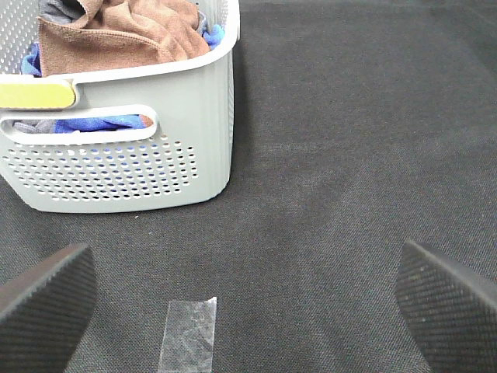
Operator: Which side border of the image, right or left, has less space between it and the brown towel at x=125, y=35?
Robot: left
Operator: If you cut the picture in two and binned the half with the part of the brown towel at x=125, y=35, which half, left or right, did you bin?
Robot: left
